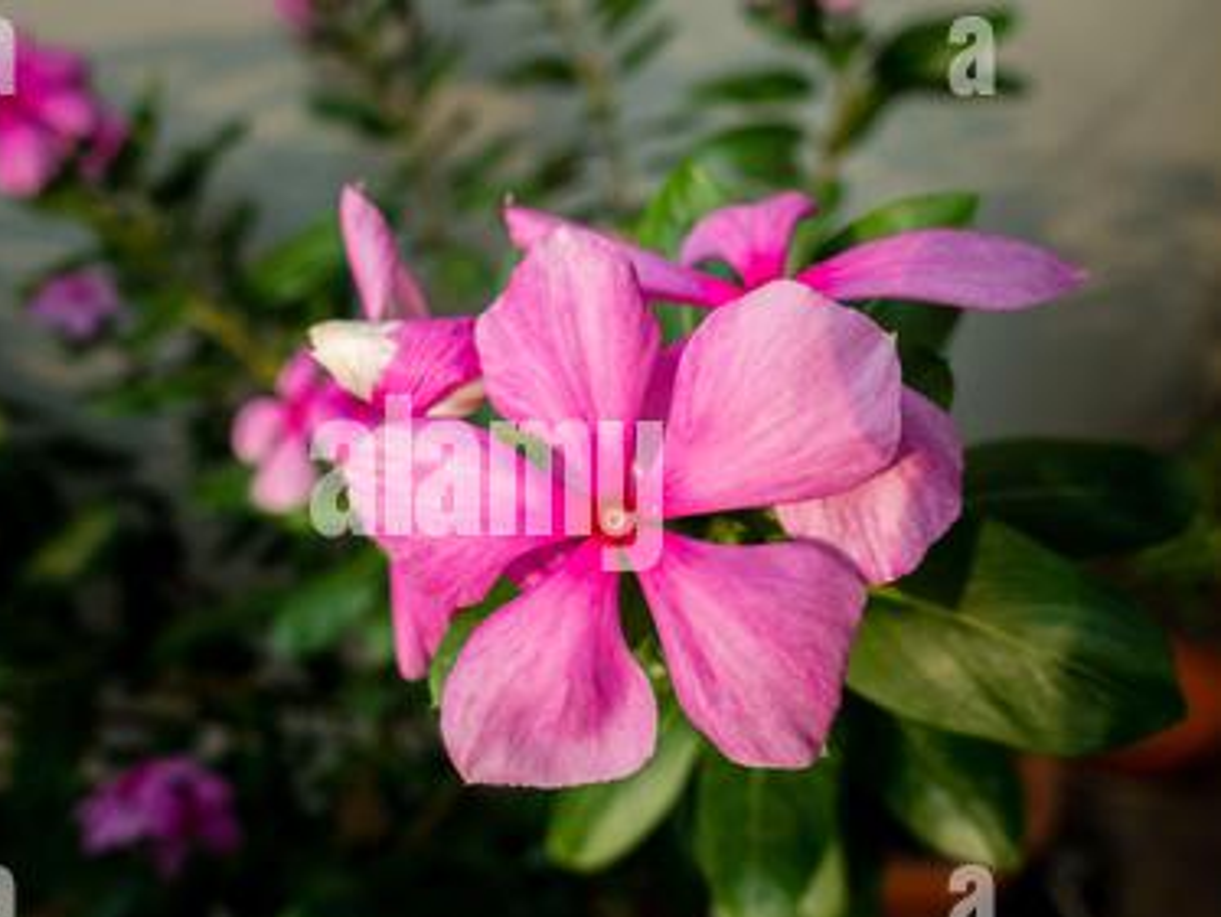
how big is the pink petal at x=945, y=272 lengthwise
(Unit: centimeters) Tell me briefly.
About 2.3 cm, I think.
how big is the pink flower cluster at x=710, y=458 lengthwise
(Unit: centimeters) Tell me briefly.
About 6.5 cm, I think.
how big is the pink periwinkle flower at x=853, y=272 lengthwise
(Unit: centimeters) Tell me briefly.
About 4.2 cm, I think.
